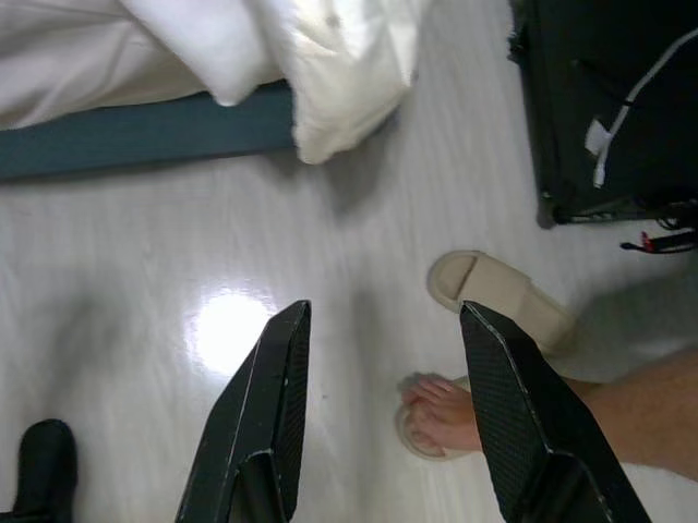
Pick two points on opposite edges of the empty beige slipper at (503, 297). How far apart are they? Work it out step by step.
Physical size ≈ 26.4 cm
Endpoints: (432, 265), (570, 328)
Size in the image = √((570 − 432)² + (328 − 265)²) = 152 px
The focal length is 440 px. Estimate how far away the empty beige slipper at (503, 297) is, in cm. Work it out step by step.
Distance from the camera = focal length × physical size ÷ size in the image = 440 × 26.4 ÷ 152 = 76.4 cm
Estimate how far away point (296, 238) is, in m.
0.726
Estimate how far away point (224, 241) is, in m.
0.710
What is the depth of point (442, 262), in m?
0.738
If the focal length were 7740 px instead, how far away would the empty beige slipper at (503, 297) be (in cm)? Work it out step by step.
Distance from the camera = focal length × physical size ÷ size in the image = 7740 × 26.4 ÷ 152 = 1344.3 cm
